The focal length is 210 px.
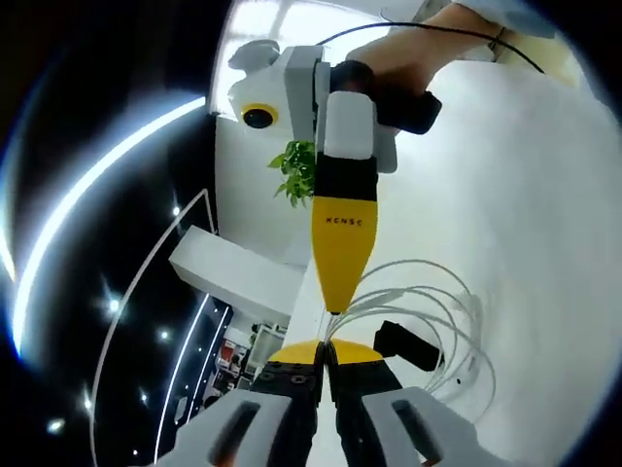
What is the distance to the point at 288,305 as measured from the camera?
2767 mm

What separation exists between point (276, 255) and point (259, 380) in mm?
3877

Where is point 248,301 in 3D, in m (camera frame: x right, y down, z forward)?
(-1.016, 0.776, 2.669)

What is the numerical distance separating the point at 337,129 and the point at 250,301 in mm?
2883

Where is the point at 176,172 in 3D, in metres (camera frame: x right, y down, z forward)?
(-1.960, -0.984, 2.143)

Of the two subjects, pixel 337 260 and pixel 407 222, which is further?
pixel 407 222

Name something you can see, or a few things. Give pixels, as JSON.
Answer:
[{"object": "white earphones", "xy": [428, 311]}, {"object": "black Velcro strap", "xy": [409, 346]}, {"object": "white bench", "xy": [544, 196]}]

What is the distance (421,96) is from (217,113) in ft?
9.086

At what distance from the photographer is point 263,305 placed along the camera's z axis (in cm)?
265.7

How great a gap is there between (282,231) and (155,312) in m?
2.767

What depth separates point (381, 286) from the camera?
10.71 inches

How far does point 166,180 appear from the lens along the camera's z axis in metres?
2.027

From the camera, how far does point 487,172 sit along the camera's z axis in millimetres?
133

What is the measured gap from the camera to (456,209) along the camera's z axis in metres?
0.170

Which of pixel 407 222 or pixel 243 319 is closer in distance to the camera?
pixel 407 222

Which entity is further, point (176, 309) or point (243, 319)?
point (243, 319)

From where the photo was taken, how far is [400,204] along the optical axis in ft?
1.011

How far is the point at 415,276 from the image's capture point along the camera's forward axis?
204mm
